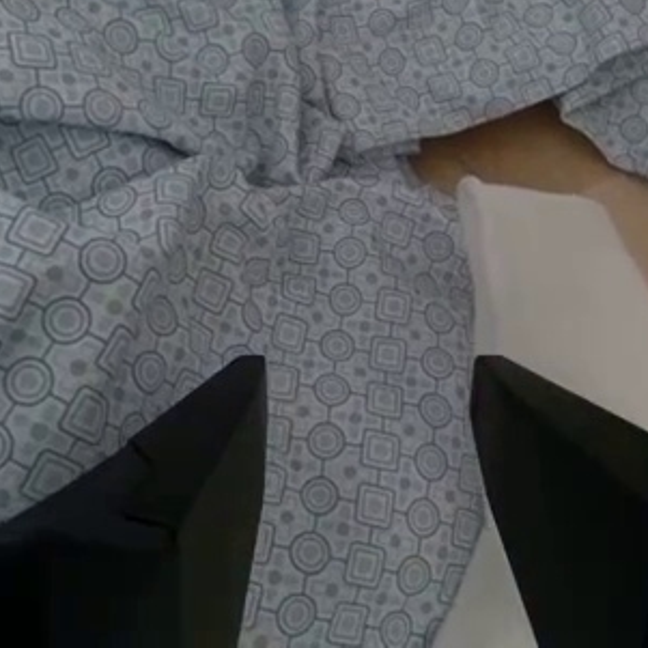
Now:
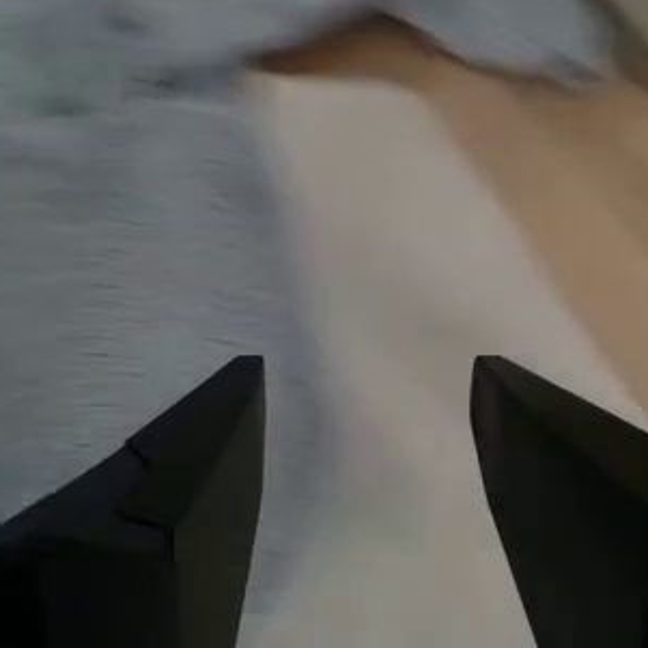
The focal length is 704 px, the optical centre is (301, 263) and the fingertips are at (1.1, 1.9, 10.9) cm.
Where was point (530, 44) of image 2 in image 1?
out of view
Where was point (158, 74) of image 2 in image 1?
[351, 155]
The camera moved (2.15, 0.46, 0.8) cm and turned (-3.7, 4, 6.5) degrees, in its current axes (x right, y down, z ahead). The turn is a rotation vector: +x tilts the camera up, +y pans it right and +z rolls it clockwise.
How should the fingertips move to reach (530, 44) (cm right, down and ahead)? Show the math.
Match in image 1: out of view, so can't triangulate
Depth ≈ 18.4 cm
Right of the camera = (x − centre x) × depth ÷ focal length = (530 − 301) × 18.4 ÷ 704 = 6.0 cm
Down from the camera = (y − centre y) × depth ÷ focal length = (44 − 263) × 18.4 ÷ 704 = -5.7 cm
From the fingertips = (right, down, depth) − fingertips = (6.0, -5.7, 18.4) − (1.1, 1.9, 10.9) = (4.9, -7.6, 7.5) cm
Between the fingers? no
